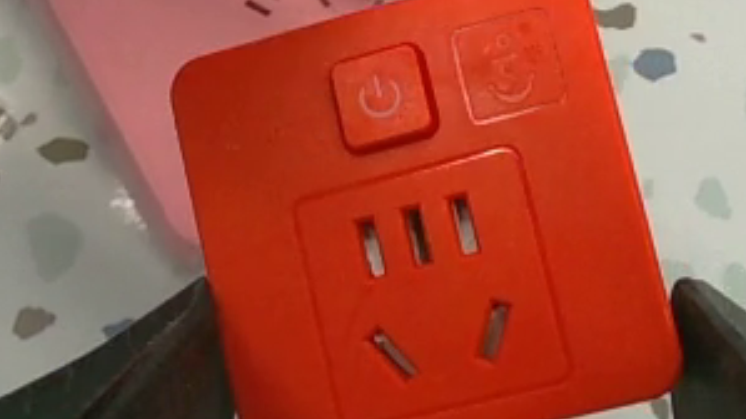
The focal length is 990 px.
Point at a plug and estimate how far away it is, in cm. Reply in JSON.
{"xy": [430, 250], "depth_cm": 12.7}
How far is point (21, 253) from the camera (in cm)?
27.9
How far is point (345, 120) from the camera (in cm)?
12.8
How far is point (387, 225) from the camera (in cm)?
12.7
